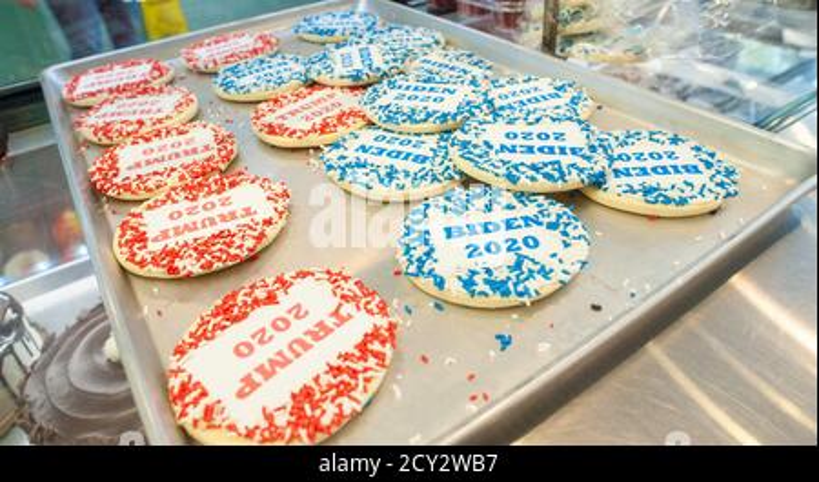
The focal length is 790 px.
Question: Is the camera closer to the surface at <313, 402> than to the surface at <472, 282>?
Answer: yep

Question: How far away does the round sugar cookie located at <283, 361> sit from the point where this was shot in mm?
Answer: 326 millimeters

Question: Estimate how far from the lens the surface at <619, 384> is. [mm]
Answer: 328 millimeters

